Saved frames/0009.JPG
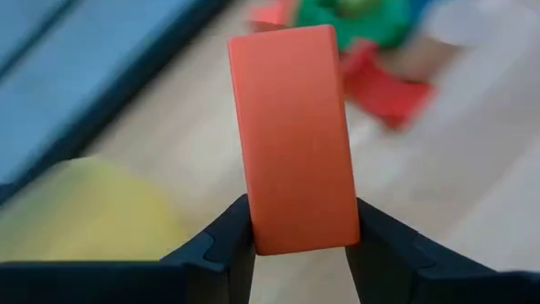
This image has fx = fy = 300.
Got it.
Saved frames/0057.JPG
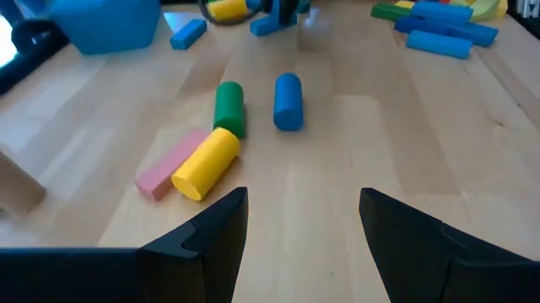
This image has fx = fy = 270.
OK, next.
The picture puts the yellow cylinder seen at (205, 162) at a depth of 0.22 metres.
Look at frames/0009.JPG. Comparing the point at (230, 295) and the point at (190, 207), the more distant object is the point at (190, 207).
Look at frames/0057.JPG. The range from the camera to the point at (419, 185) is 0.23 metres.
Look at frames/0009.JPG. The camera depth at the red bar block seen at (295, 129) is 0.08 metres.
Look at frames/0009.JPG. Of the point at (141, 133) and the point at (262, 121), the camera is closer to the point at (262, 121).
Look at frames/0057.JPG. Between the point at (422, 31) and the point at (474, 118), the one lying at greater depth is the point at (422, 31).
